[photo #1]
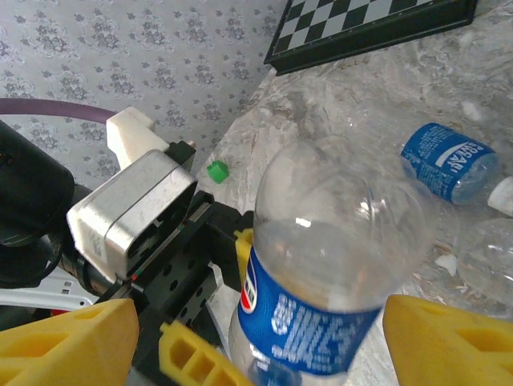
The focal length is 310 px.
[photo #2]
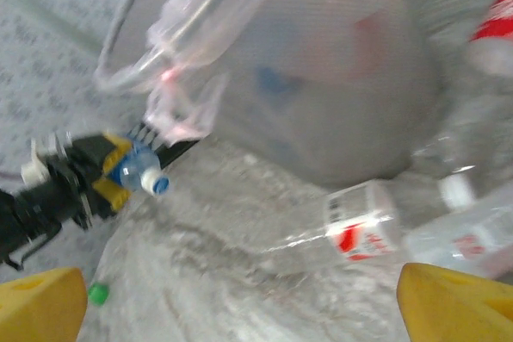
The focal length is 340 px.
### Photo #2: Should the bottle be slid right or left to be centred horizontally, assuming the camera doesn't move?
left

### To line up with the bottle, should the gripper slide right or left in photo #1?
right

